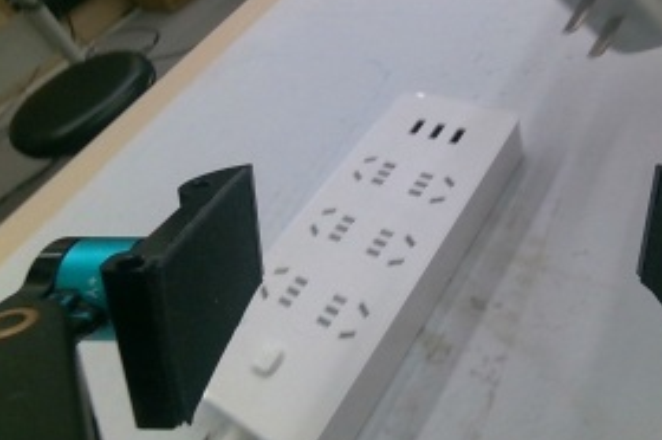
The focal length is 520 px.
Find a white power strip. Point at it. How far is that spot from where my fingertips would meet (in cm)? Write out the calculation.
Where the fingertips would meet: at (448, 223), depth ≈ 11.4 cm
White power strip: at (365, 256), depth ≈ 25.8 cm
Forward = object depth - fingertip depth = 25.8 - 11.4 = 14.4 cm
Right of the fingertips ≈ -2.9 cm
Down from the fingertips ≈ 2.6 cm
Total distance = √(forward² + right² + down²) = √(14.4² + (-2.9)² + 2.6²) = 14.9 cm
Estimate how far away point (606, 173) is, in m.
0.29
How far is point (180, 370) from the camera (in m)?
0.07
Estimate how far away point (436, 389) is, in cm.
23.4
